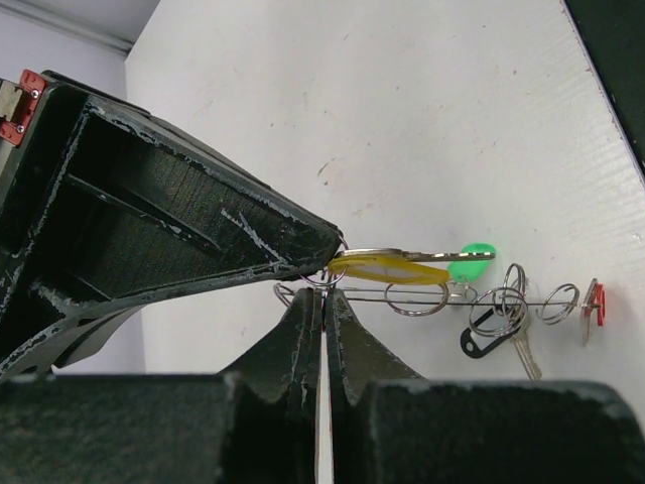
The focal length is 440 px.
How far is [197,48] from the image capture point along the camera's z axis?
2.205ft

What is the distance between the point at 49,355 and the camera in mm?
163

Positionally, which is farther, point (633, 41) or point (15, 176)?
point (633, 41)

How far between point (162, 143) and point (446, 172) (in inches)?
9.99

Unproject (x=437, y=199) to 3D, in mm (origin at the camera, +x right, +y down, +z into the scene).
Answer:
(92, -34, 348)

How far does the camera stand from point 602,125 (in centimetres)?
26.3

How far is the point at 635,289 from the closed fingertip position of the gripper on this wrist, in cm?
20.1

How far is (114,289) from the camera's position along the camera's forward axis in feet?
0.51

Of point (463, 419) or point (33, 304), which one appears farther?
point (33, 304)

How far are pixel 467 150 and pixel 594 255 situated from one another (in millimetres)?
119

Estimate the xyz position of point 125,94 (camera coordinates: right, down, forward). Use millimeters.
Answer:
(-382, -285, 849)

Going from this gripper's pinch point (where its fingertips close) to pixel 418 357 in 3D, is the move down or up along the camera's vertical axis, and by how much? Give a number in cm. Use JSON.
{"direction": "down", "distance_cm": 7.4}

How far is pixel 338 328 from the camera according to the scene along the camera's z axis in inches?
4.11

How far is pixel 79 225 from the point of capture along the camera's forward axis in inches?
5.86

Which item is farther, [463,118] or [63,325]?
[463,118]

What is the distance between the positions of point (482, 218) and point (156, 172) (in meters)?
0.24

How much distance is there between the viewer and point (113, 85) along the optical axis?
83.3cm

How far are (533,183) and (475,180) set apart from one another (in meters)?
0.04

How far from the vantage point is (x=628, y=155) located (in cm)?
25.1

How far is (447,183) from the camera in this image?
1.124ft

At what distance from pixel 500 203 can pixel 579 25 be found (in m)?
0.12

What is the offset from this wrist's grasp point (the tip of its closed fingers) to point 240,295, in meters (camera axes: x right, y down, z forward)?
(-0.104, 0.048, 0.398)

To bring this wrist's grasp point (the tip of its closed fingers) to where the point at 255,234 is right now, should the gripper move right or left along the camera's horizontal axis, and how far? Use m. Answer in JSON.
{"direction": "left", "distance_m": 0.023}

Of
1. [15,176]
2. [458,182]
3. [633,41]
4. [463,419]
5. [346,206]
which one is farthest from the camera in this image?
[346,206]

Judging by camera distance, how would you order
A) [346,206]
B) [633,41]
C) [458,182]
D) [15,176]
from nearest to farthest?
[15,176]
[633,41]
[458,182]
[346,206]

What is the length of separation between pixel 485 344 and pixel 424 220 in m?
0.11

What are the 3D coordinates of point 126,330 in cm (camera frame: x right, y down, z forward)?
(-32.8, 14.7, 73.2)
